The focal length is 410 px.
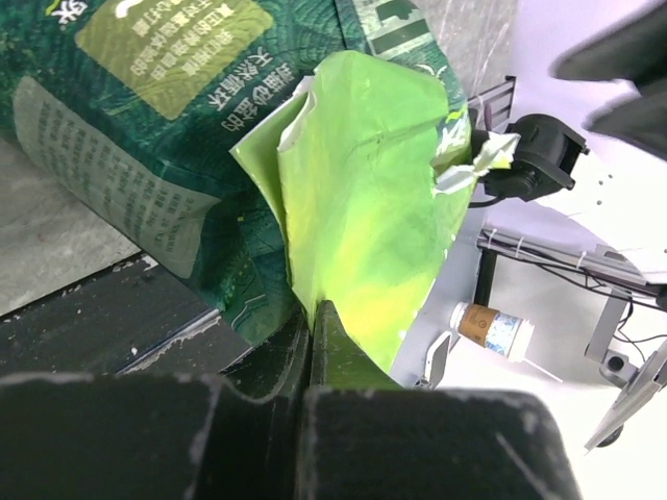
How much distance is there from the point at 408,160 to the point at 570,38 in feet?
2.08

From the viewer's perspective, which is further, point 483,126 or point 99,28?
point 483,126

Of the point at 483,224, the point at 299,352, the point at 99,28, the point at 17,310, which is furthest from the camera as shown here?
the point at 483,224

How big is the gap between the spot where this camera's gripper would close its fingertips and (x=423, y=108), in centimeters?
8.6

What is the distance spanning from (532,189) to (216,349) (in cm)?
35.9

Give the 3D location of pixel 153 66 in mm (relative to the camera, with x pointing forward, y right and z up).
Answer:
(117, -52, 54)

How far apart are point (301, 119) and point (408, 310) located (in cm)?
10.5

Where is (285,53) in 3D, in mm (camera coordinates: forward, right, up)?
(125, -15, 61)

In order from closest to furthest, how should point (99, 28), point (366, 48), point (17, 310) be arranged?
point (99, 28)
point (366, 48)
point (17, 310)

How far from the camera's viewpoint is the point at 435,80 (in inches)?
6.28

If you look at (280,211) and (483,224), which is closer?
(280,211)

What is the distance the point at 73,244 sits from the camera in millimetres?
199

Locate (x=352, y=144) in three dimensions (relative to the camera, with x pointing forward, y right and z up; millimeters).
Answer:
(141, 7, 38)

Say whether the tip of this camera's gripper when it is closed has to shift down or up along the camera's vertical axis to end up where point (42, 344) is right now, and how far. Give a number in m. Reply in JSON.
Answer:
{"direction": "down", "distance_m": 0.028}

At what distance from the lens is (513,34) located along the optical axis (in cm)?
64.1

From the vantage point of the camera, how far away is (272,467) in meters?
0.06

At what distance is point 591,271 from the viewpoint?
71.9 centimetres

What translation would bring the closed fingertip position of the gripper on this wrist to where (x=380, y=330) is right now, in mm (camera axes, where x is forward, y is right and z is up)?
(23, 26, -15)

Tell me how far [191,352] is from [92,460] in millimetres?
268

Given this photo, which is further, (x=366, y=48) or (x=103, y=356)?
(x=103, y=356)

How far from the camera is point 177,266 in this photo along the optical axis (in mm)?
137

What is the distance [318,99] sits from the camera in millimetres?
112

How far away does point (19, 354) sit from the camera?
193mm

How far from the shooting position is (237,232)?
0.13 m

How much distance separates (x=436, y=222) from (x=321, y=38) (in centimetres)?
10.2

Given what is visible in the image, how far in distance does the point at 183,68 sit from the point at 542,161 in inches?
15.45

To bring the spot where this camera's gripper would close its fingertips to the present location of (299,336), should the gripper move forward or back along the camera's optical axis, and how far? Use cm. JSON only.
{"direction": "back", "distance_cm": 4.9}
